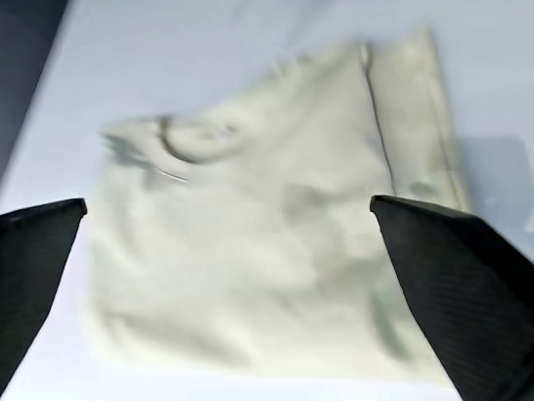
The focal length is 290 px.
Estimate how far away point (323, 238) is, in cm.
21.2
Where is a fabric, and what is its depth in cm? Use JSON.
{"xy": [241, 259], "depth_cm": 24.0}
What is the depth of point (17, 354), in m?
0.066
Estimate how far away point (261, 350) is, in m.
0.202
